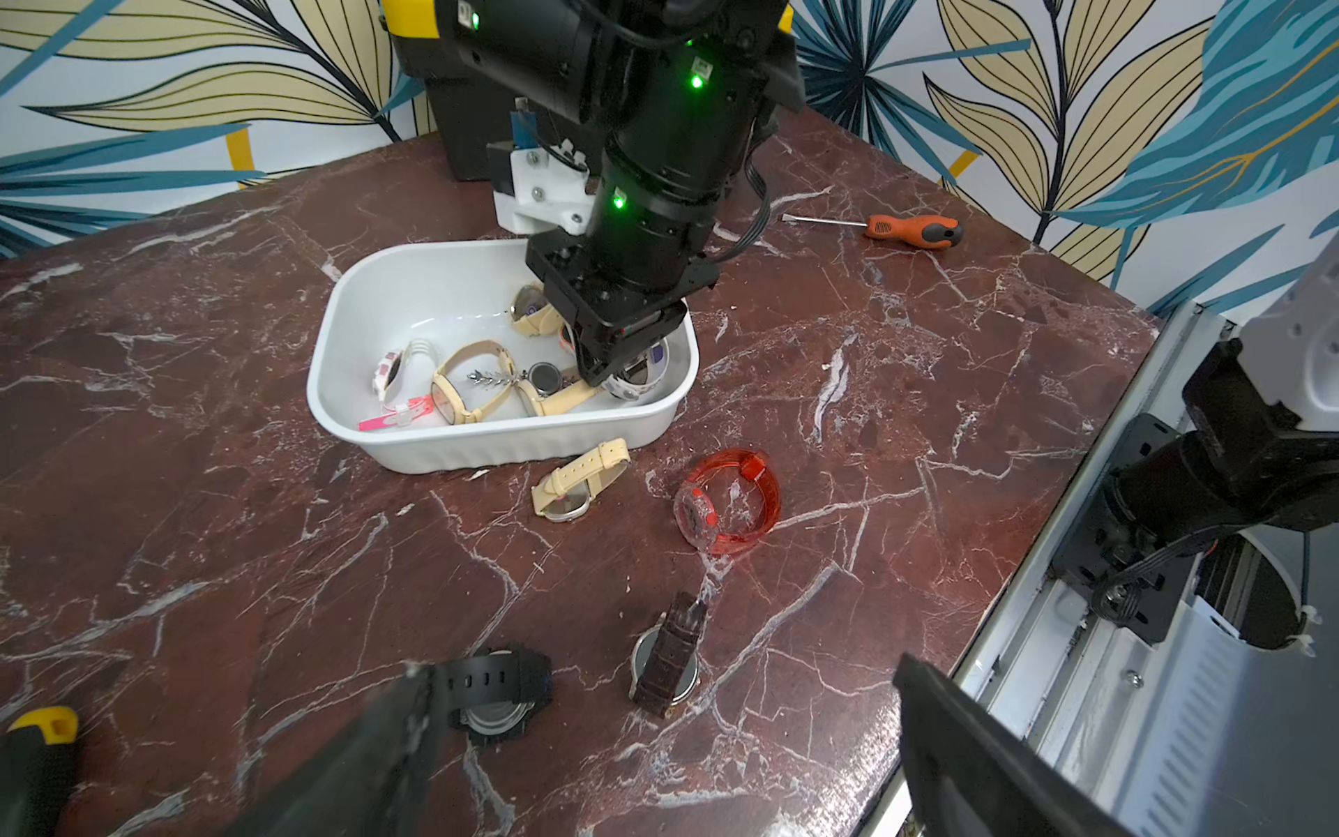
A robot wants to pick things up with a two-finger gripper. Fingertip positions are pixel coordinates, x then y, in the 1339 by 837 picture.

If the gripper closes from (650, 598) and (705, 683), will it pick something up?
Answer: Yes

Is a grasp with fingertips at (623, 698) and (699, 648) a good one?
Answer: No

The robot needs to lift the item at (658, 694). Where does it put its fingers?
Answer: [[626, 649], [711, 662]]

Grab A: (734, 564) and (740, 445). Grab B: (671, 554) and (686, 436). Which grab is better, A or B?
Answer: A

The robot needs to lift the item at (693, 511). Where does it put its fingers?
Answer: [[683, 469], [781, 537]]

